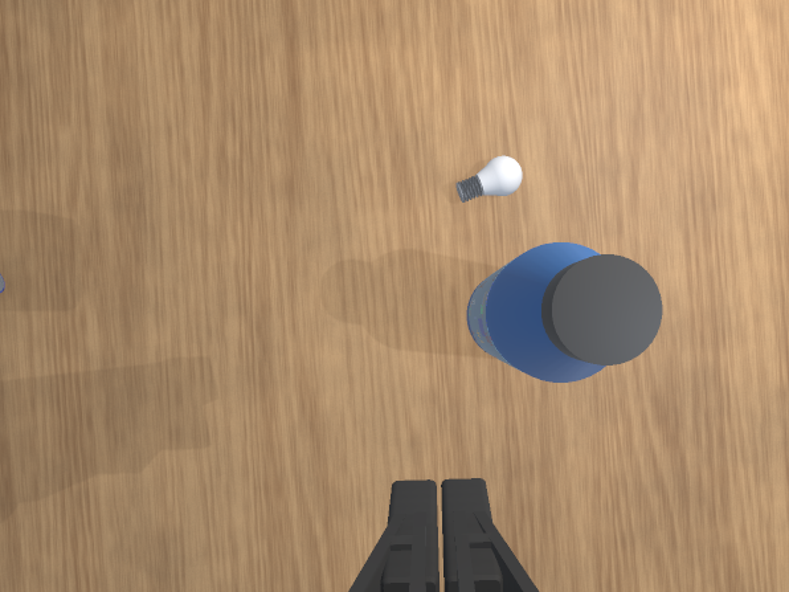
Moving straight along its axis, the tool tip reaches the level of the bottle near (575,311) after 2.0 inches.
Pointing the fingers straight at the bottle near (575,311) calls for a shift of 1.5 inches right and 1.1 inches up.
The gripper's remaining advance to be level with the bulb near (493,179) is 8.0 inches.
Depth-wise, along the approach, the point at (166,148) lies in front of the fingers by 8.9 inches.
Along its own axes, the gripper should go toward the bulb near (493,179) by 1.3 inches right and 2.3 inches up.
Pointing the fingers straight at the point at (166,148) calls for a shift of 5.9 inches left and 2.9 inches up.
